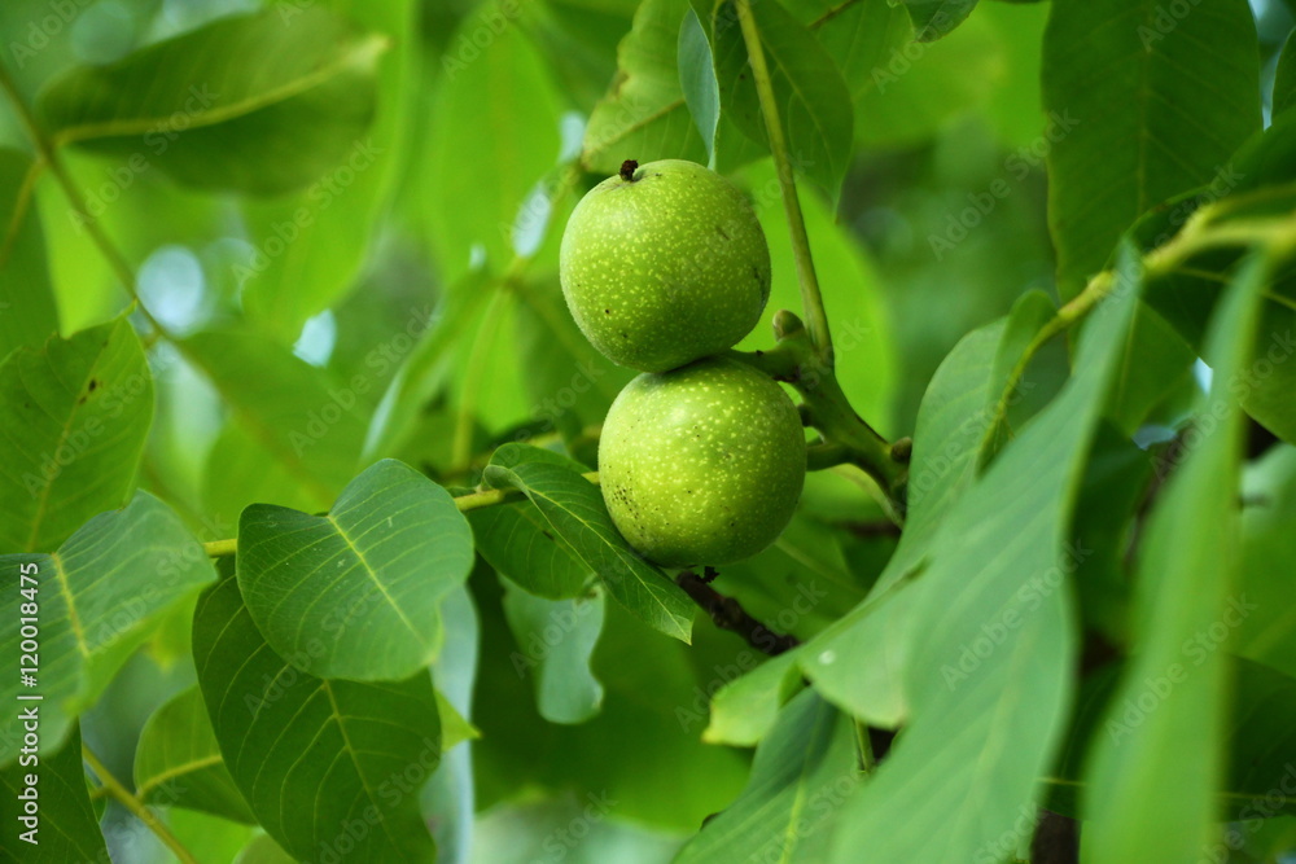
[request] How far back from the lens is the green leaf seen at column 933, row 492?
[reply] 0.338m
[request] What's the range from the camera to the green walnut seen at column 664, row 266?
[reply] 0.376m
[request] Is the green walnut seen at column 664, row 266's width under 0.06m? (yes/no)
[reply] yes
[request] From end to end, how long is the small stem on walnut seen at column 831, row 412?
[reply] 0.053m
